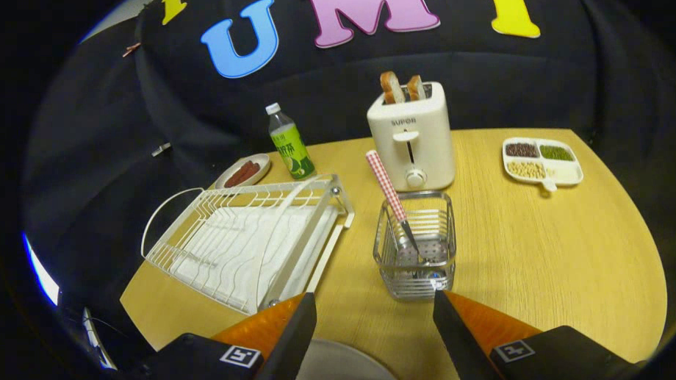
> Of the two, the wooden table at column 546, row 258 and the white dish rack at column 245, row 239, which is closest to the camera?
wooden table
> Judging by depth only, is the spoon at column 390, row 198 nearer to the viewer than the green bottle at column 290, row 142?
Yep.
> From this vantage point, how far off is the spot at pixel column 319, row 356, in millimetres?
201
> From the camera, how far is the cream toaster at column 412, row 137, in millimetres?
304
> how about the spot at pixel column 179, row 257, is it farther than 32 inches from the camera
Nope.
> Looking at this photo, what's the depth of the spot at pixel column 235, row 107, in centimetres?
78.8
